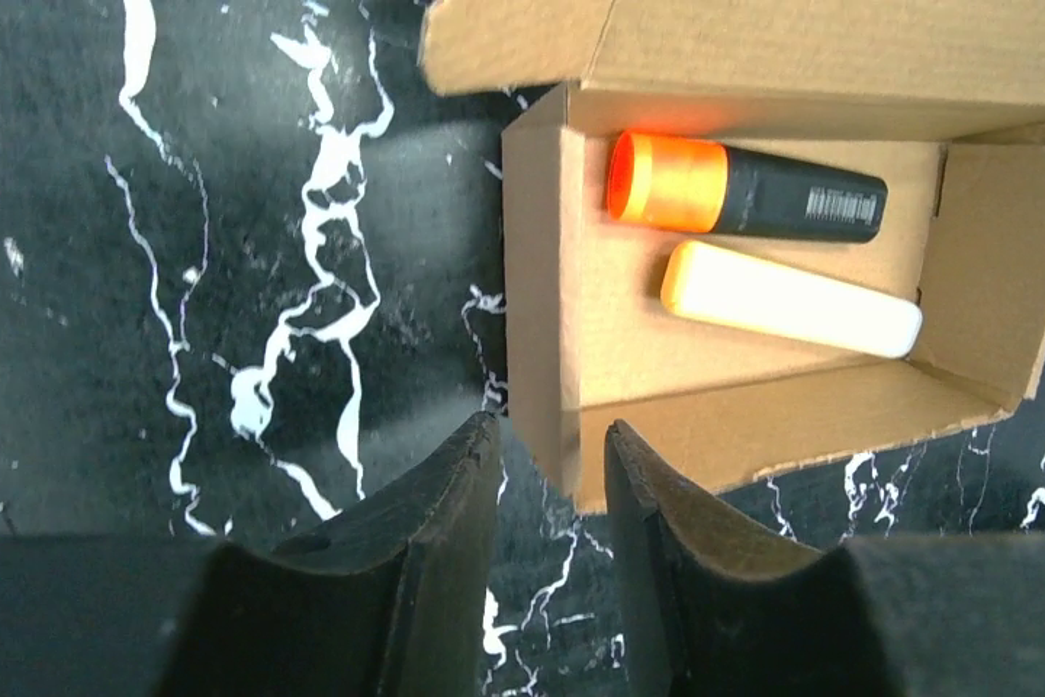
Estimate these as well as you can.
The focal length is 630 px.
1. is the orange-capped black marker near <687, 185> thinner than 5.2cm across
yes
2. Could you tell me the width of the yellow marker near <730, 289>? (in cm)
I'd put it at 2.3cm.
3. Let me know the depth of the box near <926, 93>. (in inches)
Depth: 6.5in.
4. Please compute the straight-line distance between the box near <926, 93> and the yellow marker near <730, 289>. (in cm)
I'd say 7.4cm.
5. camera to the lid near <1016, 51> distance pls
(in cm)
15.7cm.
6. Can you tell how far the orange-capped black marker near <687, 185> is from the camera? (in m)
Somewhere near 0.186m.
